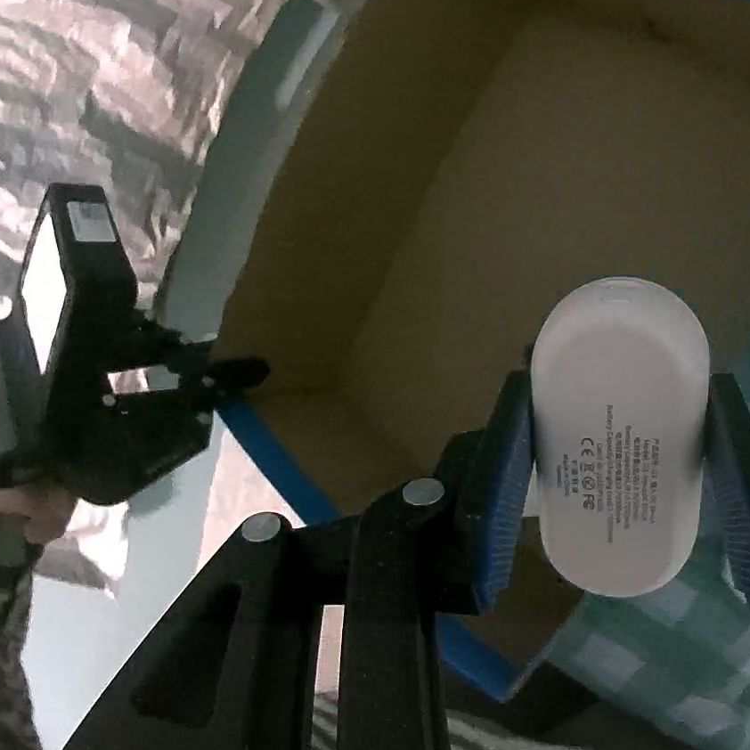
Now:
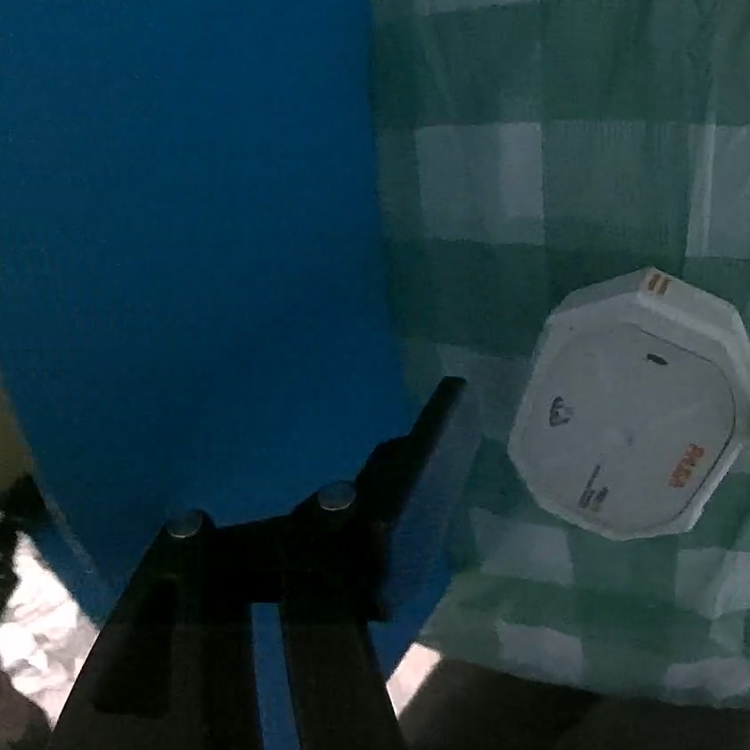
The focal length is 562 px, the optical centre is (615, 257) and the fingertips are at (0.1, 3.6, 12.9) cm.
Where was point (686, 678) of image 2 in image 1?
[684, 711]
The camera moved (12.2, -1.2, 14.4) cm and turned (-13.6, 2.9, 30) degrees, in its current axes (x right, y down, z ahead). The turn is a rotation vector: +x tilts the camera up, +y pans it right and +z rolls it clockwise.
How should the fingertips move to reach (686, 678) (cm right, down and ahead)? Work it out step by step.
In image 1: (684, 711)
Lens distortion: too large to triangulate
Estimated depth ≈ 18.9 cm
Right of the camera ≈ 3.0 cm
Down from the camera ≈ 18.1 cm
From the fingertips = (right, down, depth) − fingertips = (3.0, 18.1, 18.9) − (0.1, 3.6, 12.9) = (2.9, 14.5, 6.0) cm
Between the fingers? no
